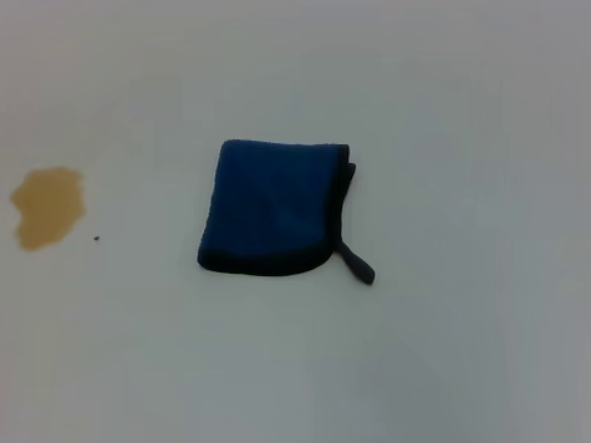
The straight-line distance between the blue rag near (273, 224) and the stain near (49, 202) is 7.3 inches.
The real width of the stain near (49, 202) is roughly 1.9 inches.
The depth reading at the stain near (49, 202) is 24.0 inches.
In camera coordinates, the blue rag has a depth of 22.8 inches.
